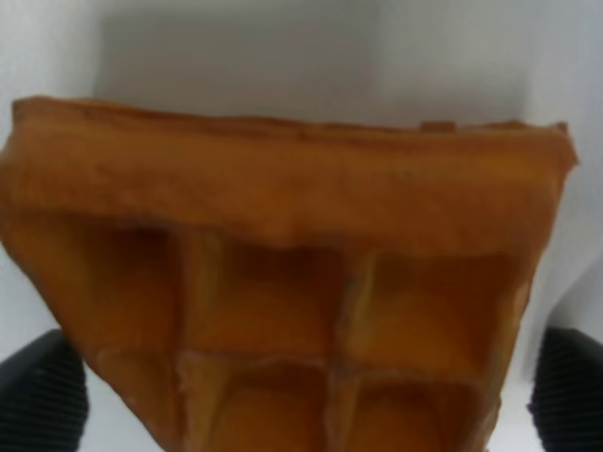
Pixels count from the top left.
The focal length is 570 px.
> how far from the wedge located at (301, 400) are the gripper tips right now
Estimated at 0.02 m.
